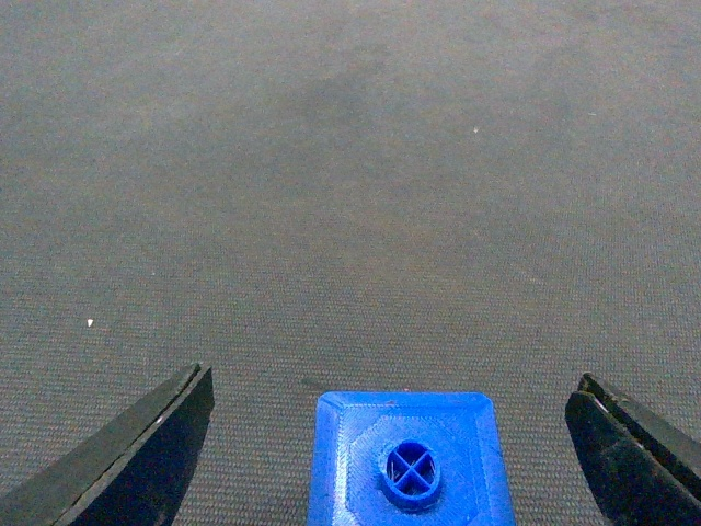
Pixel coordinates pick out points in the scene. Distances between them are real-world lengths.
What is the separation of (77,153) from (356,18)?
0.406m

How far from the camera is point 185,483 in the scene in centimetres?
8.8

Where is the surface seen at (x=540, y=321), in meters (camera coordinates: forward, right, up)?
(0.213, 0.088, -0.022)

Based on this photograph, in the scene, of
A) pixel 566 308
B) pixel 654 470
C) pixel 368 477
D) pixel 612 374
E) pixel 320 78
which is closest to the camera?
pixel 654 470

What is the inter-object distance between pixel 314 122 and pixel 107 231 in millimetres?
180

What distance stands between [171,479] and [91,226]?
0.239 meters

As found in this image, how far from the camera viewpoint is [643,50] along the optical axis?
477mm

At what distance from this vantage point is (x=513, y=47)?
1.596 ft

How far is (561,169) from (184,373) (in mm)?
294

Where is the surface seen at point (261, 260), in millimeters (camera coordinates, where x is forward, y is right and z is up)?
(246, -55, 9)

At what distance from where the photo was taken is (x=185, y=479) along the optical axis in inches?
3.47

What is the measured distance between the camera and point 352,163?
31.3cm

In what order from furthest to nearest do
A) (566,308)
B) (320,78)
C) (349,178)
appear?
(320,78), (349,178), (566,308)

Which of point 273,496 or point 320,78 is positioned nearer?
point 273,496

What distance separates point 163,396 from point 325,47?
49.4 cm

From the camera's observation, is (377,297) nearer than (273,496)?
No

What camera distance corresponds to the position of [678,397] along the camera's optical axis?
0.185 m

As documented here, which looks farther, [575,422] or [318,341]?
[318,341]

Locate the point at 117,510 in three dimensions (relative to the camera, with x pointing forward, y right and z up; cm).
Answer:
(6.7, -3.7, -3.6)

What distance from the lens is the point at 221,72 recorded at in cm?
44.4

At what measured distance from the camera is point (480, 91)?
401 millimetres

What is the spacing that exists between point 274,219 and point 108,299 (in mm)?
100

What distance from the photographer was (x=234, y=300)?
0.740 ft
